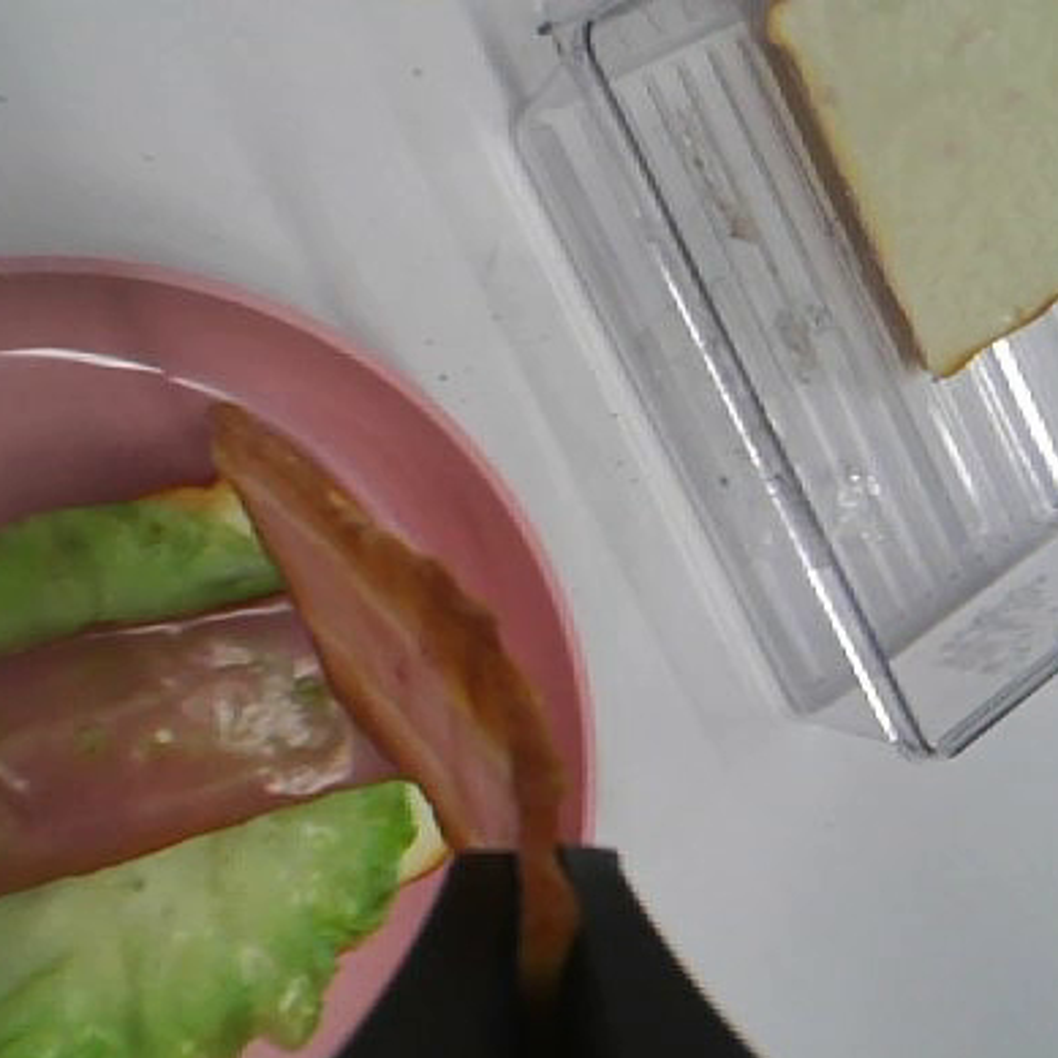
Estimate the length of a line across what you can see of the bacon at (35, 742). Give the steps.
Real size: about 4.1 cm
Endpoints: (15, 654), (66, 874)
Apparent size = sqrt((66 - 15)^2 + (874 - 654)^2) = 226 px
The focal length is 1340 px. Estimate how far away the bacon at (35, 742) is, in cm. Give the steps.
Depth = focal length * real size / apparent size = 1340 * 4.1 / 226 = 24.3 cm
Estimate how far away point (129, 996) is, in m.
0.252
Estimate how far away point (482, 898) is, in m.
0.105
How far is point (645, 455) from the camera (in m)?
0.343
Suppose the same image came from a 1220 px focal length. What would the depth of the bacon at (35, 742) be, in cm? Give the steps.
Depth = focal length * real size / apparent size = 1220 * 4.1 / 226 = 22.1 cm
